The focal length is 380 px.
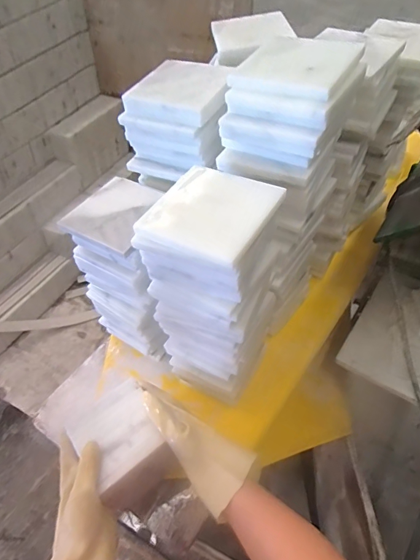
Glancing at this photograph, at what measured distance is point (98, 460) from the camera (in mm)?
425

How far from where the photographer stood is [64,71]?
140.2 centimetres

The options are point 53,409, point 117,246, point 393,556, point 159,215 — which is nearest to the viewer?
point 159,215

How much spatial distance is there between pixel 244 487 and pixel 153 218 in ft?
0.968

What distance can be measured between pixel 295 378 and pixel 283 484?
69.7 cm

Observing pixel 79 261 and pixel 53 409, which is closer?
pixel 79 261

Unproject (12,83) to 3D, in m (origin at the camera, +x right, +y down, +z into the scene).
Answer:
(-0.638, -0.633, 1.279)

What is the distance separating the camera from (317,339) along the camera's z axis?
2.004 ft

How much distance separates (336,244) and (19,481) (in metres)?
1.299

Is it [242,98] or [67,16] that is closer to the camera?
[242,98]

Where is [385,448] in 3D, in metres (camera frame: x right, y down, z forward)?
(0.554, 0.533, 1.162)

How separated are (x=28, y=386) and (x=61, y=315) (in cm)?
28.1

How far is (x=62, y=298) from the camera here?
146.0 cm

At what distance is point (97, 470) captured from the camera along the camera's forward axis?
1.377 ft

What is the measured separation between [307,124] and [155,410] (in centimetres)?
35.8

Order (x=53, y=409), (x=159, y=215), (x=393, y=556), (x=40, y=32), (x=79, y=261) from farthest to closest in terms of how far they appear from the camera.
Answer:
(x=40, y=32)
(x=393, y=556)
(x=53, y=409)
(x=79, y=261)
(x=159, y=215)

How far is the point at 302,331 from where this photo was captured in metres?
0.615

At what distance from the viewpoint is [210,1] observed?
116.3 cm

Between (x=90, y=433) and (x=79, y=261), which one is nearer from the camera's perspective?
(x=90, y=433)

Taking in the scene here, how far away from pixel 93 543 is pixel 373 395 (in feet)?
3.424

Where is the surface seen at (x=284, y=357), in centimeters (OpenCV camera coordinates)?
(11.9, 12.4, 59.7)

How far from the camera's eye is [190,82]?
17.31 inches

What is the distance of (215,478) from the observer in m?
0.410
